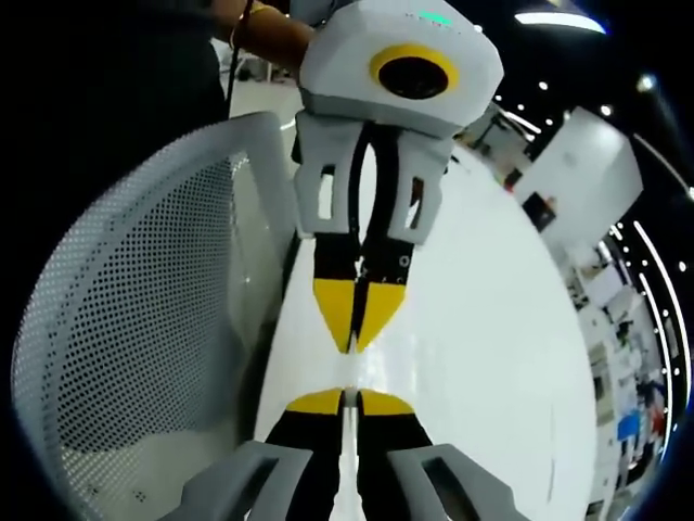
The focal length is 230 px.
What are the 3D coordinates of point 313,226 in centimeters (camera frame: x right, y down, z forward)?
(-1.6, -2.4, 10.6)

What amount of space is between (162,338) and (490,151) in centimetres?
569.3

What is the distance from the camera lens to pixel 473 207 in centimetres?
62.4

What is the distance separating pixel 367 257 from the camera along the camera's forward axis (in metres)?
0.116

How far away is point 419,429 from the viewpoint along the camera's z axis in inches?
2.60

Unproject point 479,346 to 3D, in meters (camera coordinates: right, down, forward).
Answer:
(0.206, 0.109, 0.307)

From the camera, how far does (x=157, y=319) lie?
0.125 meters

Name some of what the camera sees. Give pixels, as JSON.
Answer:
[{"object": "bag", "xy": [348, 368]}]

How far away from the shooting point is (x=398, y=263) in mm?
116

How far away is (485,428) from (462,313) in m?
0.187

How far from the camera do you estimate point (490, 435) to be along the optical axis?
22.3 cm

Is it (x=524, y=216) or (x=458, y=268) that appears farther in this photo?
(x=524, y=216)

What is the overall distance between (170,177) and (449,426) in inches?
14.58

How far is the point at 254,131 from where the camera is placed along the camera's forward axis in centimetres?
18.3

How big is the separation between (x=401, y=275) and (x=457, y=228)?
446 millimetres

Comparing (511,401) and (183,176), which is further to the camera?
(511,401)

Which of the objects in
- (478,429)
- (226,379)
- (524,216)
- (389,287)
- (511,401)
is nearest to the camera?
(389,287)

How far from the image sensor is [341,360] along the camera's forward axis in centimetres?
22.5
